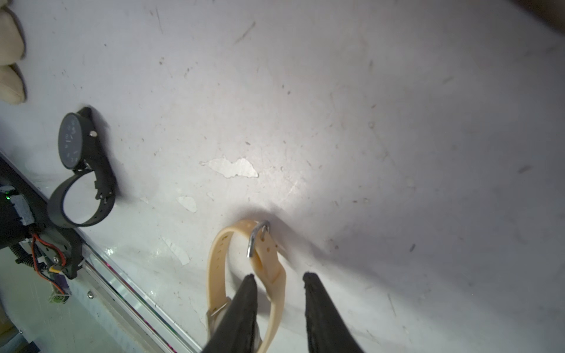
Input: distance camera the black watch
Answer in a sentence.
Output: The scene depth at the black watch is 14.8 centimetres.
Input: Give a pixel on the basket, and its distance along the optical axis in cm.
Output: I can't see the basket here.
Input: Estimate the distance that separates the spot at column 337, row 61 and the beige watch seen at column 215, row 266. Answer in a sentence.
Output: The estimated distance from the beige watch seen at column 215, row 266 to the spot at column 337, row 61 is 12.7 centimetres.
